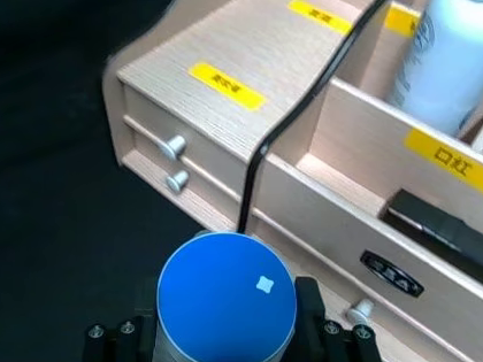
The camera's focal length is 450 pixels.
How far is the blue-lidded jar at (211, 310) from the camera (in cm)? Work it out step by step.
Actual span: about 4.6 cm
Edge pixels: (156, 307), (296, 315)
Span in pixels = sqrt((296 - 156)^2 + (315 - 307)^2) = 140 px
Depth = focal length * actual span / span in pixels = 450 * 4.6 / 140 = 14.8 cm
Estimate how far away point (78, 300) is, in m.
0.266
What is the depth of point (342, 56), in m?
0.242
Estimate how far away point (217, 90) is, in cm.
26.8
